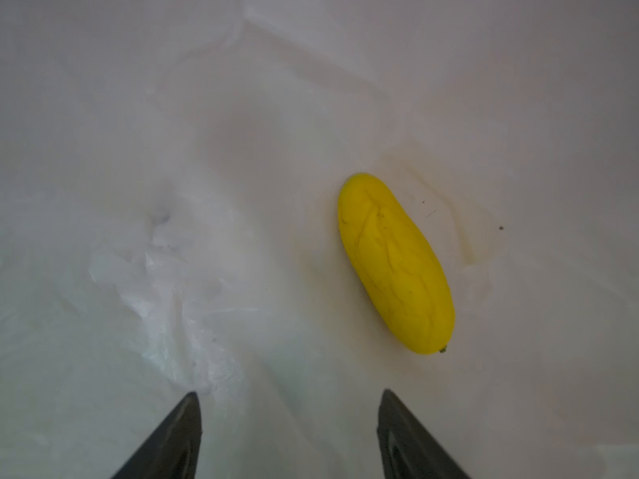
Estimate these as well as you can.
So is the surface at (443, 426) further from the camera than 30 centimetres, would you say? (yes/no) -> No
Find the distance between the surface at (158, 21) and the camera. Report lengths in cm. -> 21.4 centimetres
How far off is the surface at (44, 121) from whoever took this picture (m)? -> 0.149 metres
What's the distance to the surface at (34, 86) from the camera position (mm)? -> 155 millimetres
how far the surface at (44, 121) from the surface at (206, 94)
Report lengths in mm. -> 103 millimetres
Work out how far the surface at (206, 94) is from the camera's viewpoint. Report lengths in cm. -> 20.3 centimetres
